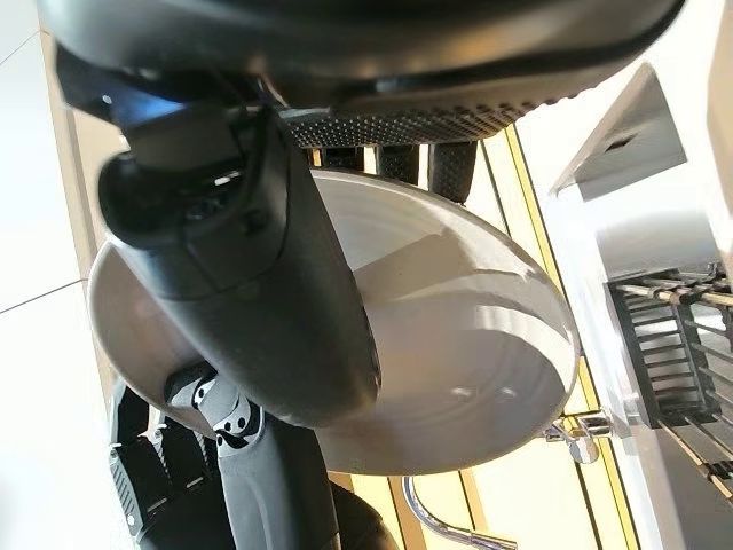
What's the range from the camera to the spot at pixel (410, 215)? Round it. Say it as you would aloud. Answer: Eleven centimetres
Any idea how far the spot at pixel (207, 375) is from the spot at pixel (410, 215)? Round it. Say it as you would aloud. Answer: Eleven centimetres
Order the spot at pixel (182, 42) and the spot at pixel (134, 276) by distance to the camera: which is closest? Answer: The spot at pixel (182, 42)
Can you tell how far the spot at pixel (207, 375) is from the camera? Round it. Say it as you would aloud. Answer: Fifteen centimetres
